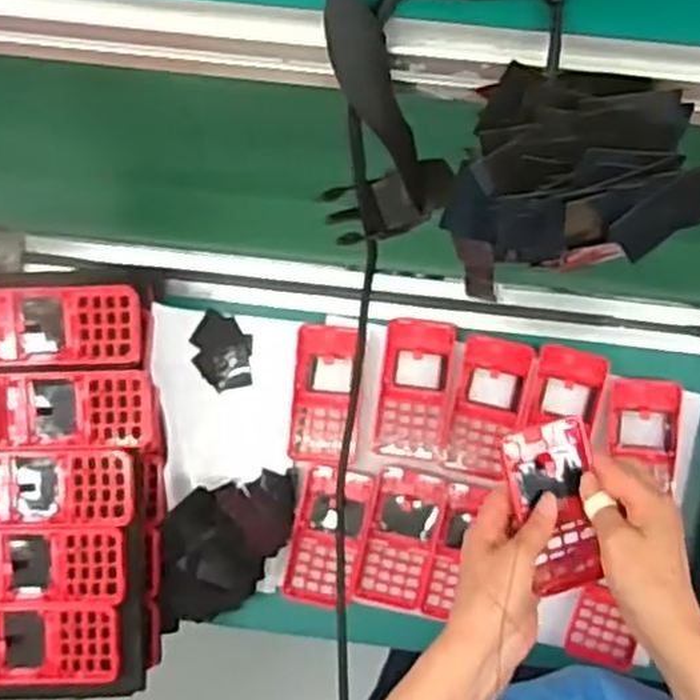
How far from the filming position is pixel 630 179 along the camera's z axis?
28.5 cm

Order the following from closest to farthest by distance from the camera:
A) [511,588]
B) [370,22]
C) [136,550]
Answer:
[370,22]
[511,588]
[136,550]

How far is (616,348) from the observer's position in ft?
2.485

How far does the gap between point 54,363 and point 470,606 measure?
41.3cm

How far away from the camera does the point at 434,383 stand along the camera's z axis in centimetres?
76.0

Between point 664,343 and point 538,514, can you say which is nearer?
point 538,514

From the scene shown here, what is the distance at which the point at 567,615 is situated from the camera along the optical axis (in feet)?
2.379

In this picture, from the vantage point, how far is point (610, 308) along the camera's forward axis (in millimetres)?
762

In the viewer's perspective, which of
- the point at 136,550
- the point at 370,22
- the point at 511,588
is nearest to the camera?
the point at 370,22

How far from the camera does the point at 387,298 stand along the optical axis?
78.4cm

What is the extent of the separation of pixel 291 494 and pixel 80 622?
0.663 ft

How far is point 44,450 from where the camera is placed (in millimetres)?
738

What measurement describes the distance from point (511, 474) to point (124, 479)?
330 millimetres

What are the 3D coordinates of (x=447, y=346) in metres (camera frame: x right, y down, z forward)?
(0.091, -0.001, 0.760)

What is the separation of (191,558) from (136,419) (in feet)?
0.407

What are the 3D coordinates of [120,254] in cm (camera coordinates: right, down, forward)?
(-21.0, -8.6, 86.0)

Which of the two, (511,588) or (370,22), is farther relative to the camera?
(511,588)

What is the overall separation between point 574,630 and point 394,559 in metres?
0.176

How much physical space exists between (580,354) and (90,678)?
19.73 inches

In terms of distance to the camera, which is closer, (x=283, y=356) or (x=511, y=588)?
(x=511, y=588)

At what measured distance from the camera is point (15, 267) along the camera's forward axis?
0.865 metres

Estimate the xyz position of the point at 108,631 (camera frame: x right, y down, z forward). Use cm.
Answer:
(-19.5, 23.6, 71.5)

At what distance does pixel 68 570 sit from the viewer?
72.5cm
